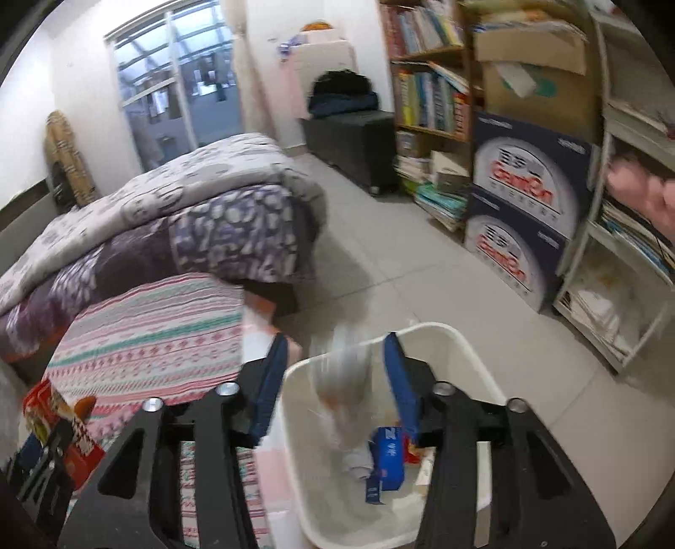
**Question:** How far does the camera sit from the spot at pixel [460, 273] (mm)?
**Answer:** approx. 744 mm

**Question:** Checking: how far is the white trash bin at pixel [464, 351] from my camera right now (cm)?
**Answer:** approx. 26.4 cm

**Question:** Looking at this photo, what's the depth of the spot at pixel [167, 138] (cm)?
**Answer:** approx. 188.2 cm

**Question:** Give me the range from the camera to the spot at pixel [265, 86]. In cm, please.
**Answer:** approx. 181.8 cm

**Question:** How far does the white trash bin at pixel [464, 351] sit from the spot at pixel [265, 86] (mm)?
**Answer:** approx. 2497 mm

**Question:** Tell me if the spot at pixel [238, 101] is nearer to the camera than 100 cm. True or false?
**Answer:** false

